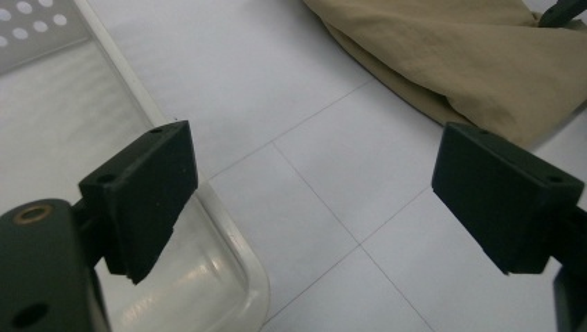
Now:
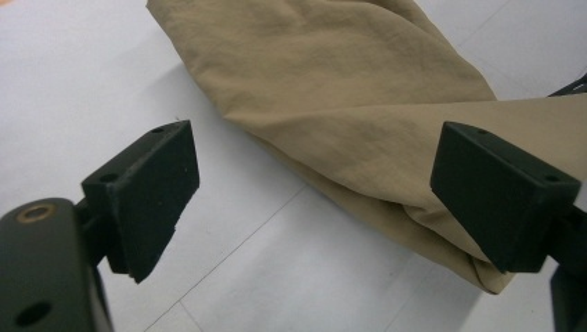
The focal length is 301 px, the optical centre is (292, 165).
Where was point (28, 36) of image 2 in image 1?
out of view
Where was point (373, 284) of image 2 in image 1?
[428, 148]
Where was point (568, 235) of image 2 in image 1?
on the gripper
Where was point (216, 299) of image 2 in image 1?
[300, 143]
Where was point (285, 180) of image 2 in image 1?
[356, 74]
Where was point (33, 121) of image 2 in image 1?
[160, 21]
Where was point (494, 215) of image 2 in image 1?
on the gripper
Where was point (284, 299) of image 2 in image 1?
[355, 149]
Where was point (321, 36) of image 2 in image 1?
out of view
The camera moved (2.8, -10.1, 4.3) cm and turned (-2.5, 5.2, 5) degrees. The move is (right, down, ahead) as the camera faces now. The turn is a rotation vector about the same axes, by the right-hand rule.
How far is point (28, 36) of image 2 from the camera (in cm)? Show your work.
Same point in image 1: out of view, so can't triangulate
Estimated depth ≈ 24.9 cm
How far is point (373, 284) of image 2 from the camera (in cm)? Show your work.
Same point in image 1: (428, 148)
Lens distortion: small
Without the rotation = (428, 148) rotated by (2.5, -5.2, -5) degrees = (394, 125)
Shift in y = 125 - 284 = -159 px
Pixels from centre = 125 - 165 = -40 px
Depth = (focal length × move down - pixels from centre × move ahead) / shift = (301 × (-10.1) - (-40) × 4.3) / (-159) = (-3040.1 - (-172)) / (-159) = -2868.1 / (-159) = 18.0 cm
